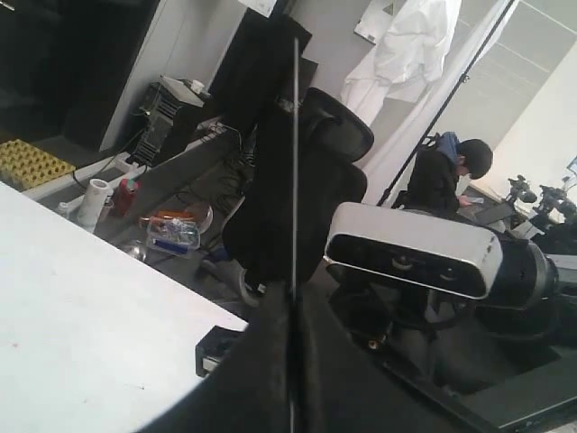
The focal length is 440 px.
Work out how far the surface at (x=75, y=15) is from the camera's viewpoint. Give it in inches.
94.4 inches
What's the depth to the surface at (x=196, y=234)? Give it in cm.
225.4 centimeters
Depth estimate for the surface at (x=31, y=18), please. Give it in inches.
91.4 inches
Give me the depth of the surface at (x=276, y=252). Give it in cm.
155.0 centimeters
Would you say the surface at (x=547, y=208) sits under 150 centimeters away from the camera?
no
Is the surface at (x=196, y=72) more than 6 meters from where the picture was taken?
no
